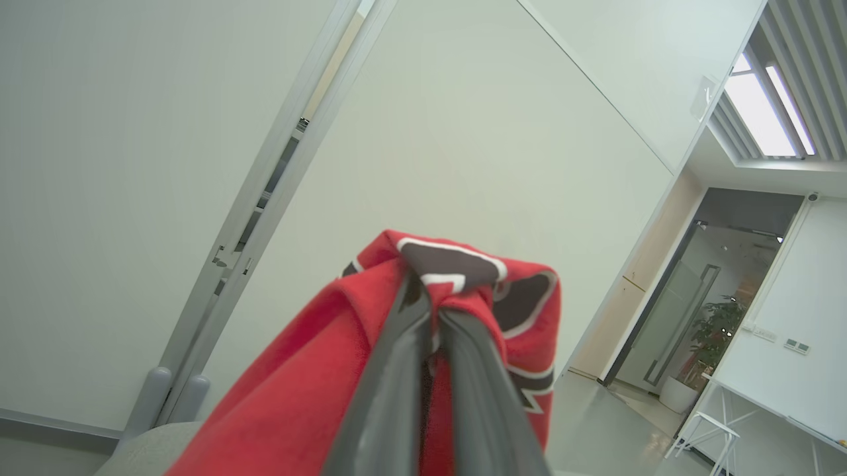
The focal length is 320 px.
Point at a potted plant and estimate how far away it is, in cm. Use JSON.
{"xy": [716, 328], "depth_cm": 336.6}
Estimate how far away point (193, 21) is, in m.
0.506
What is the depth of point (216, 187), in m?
0.574
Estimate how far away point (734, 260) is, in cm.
347.6
